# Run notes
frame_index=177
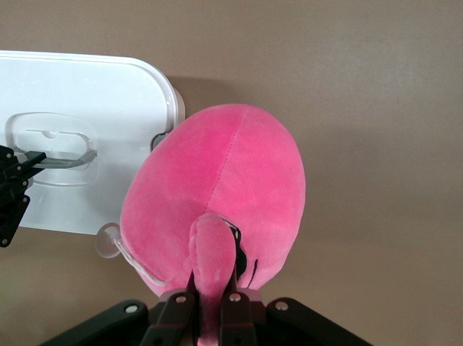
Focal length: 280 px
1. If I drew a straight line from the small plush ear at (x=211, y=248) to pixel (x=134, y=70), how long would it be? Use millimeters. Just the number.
270
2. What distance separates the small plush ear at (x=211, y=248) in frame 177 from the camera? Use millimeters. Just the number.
127
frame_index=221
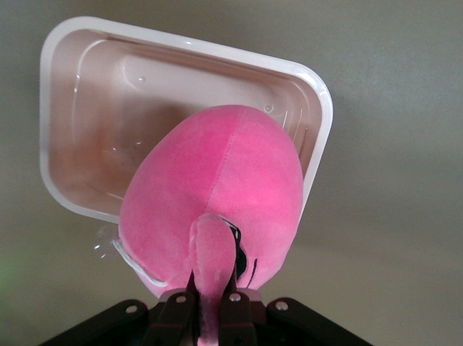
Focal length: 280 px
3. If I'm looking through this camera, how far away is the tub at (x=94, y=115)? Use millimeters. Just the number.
412
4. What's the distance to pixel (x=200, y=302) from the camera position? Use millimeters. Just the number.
126
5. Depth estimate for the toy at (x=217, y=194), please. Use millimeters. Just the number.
177
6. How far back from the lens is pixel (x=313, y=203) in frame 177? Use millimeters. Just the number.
504
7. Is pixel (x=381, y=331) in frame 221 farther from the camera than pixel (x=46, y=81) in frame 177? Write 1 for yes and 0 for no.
1
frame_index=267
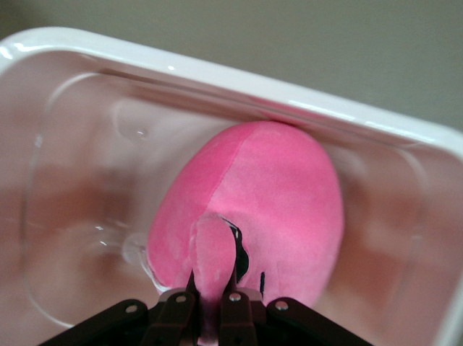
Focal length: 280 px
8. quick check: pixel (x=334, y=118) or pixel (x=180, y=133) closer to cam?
pixel (x=334, y=118)
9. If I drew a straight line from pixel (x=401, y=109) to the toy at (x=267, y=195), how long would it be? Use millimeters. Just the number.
221
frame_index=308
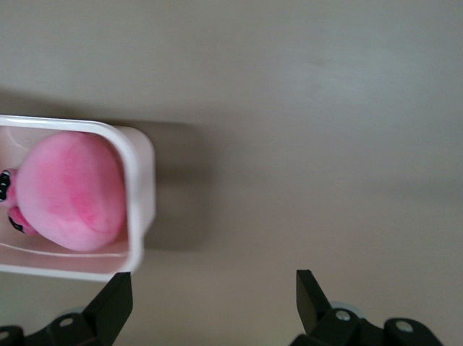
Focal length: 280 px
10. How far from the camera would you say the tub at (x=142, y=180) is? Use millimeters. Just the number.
402
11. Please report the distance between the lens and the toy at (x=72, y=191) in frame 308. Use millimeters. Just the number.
389
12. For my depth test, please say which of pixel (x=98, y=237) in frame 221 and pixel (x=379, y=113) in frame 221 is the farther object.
pixel (x=98, y=237) in frame 221
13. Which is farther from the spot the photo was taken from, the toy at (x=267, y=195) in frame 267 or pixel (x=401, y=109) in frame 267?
pixel (x=401, y=109) in frame 267
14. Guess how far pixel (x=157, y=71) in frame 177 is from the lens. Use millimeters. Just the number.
330
